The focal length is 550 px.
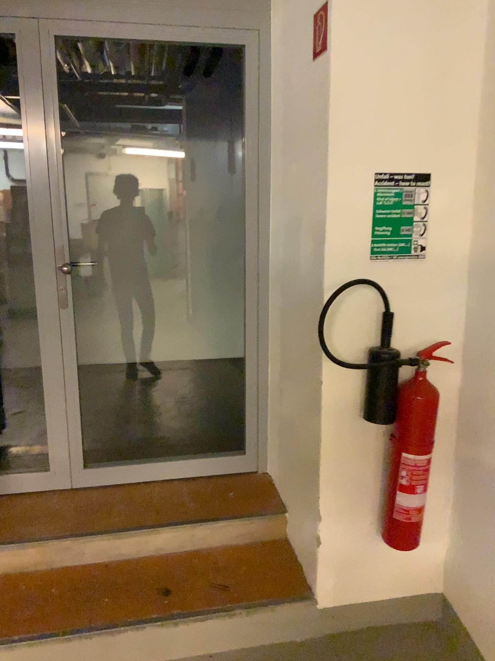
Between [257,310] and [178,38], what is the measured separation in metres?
1.21

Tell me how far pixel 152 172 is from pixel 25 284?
1.39m

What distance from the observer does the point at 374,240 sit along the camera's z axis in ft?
6.02

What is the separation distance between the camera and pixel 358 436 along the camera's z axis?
6.44 ft

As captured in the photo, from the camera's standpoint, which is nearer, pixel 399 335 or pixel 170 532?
pixel 399 335

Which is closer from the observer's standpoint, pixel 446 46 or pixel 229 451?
pixel 446 46

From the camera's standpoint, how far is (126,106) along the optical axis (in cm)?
437

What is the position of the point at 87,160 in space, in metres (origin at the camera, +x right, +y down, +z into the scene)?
(-1.27, -1.30, 4.41)

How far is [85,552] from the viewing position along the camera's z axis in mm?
2229

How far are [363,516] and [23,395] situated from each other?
135 inches

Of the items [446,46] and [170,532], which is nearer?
[446,46]

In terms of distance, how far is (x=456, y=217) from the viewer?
1.89 metres

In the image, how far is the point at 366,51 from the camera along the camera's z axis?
1.72 meters

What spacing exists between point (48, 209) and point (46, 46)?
64cm

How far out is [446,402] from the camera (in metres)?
2.01

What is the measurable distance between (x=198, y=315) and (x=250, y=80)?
2597mm

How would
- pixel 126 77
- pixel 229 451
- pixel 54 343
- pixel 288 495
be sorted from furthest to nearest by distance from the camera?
pixel 126 77
pixel 229 451
pixel 54 343
pixel 288 495

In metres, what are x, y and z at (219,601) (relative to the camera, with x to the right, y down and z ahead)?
(-0.10, 1.03, 2.04)

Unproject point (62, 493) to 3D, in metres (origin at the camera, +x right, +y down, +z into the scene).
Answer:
(-0.85, 0.78, 2.54)

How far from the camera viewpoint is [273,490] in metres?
2.56

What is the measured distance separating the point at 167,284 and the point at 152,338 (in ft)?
1.61

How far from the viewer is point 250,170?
2539mm

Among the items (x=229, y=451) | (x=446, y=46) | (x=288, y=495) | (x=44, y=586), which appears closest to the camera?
(x=446, y=46)
